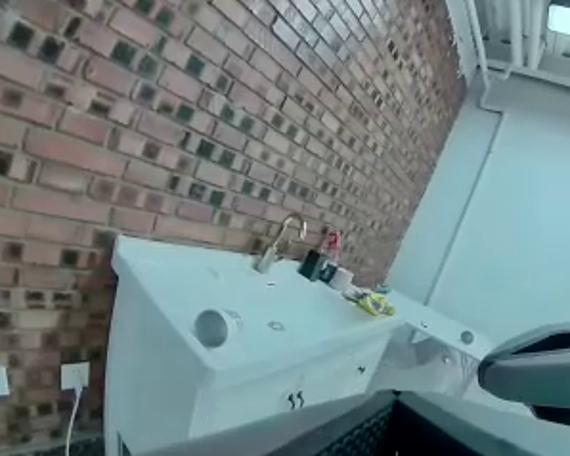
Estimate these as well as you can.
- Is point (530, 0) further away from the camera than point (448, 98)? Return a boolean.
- false
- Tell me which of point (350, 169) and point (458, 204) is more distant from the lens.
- point (458, 204)
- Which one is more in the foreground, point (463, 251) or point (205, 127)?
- point (205, 127)
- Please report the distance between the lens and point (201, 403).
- ~1.7 feet
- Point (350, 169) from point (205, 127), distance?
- ~2.4 feet
